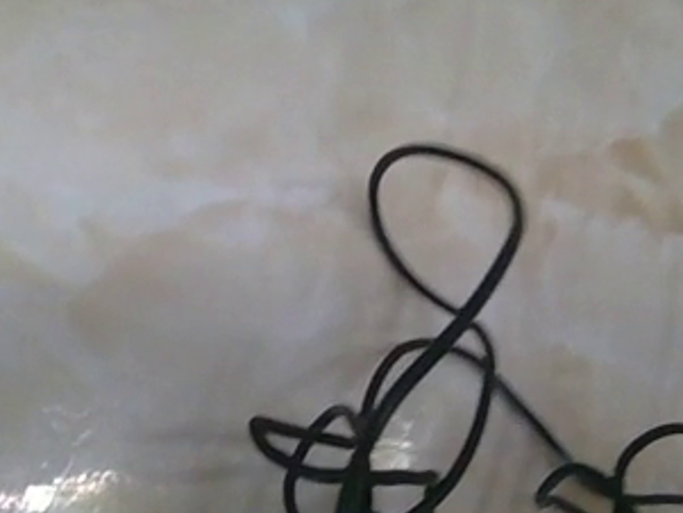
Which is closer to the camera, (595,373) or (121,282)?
(121,282)

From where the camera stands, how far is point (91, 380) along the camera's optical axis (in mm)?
124

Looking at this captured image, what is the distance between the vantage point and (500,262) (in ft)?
0.535

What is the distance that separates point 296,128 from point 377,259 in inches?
1.01

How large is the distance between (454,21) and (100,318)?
0.290 ft

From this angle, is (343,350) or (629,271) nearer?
(343,350)

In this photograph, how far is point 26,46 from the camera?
5.18 inches

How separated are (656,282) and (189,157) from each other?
96 mm

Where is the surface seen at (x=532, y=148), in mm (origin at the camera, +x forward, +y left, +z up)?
(173, -35, 20)

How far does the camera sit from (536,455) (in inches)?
6.19

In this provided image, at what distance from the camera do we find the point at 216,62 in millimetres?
146

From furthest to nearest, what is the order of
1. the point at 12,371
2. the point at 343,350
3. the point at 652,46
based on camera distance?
the point at 652,46
the point at 343,350
the point at 12,371

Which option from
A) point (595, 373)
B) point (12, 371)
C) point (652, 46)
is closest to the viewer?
point (12, 371)

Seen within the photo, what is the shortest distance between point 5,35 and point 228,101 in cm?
3.5

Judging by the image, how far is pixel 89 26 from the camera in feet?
0.450

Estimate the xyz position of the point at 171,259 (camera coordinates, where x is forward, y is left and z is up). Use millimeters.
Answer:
(134, 26, -1)

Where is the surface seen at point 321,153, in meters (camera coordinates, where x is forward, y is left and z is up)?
(0.151, 0.004, 0.017)

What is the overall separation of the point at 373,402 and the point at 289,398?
0.049 feet

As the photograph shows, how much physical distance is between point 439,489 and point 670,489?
0.051 meters

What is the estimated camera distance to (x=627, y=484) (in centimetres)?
16.5

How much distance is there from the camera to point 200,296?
0.135 m

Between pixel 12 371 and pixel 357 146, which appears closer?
pixel 12 371

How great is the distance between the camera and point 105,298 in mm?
128
